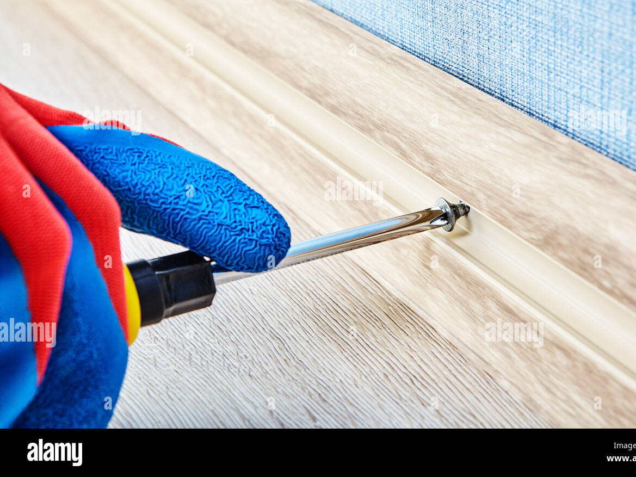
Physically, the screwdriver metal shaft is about 3.9 inches in length.
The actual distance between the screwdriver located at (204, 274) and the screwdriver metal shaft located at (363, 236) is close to 3.1 inches.
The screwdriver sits 12.8 inches from the camera.
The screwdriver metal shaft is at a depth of 15.1 inches.
